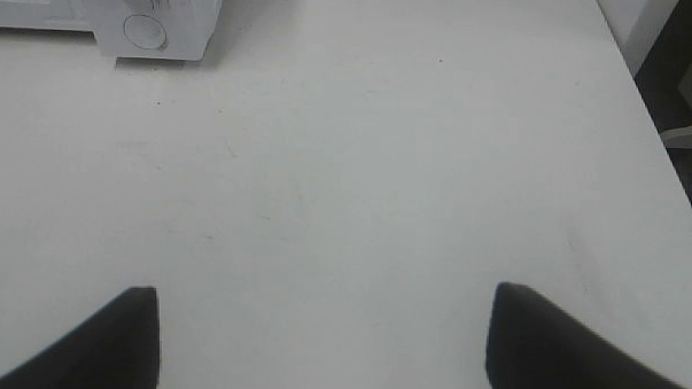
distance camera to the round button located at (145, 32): 498 mm
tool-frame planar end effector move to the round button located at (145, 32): 146 mm left / 12 mm up
